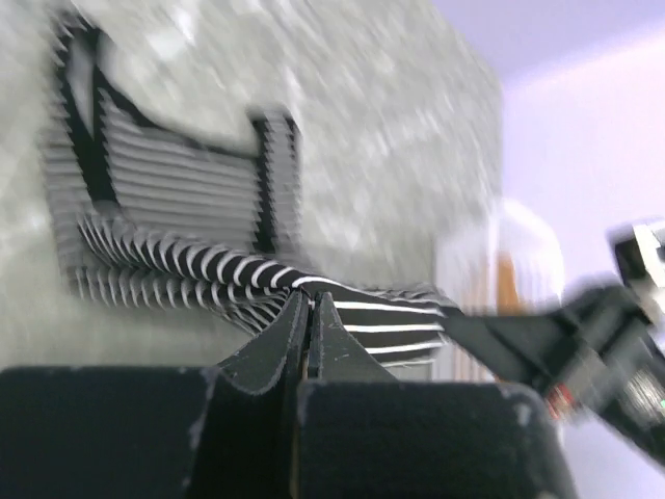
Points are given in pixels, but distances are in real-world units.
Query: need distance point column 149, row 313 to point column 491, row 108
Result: approximately 71.5 centimeters
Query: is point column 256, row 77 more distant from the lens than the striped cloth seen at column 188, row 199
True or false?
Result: true
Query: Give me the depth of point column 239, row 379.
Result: approximately 7.1 centimeters
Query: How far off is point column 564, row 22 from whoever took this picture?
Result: approximately 65.2 centimeters
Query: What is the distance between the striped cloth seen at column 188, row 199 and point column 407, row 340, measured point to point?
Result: approximately 20.3 centimeters
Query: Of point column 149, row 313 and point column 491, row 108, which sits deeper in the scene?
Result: point column 491, row 108
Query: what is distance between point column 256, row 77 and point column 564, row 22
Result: approximately 56.4 centimeters
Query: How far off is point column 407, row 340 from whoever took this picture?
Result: approximately 25.8 centimeters
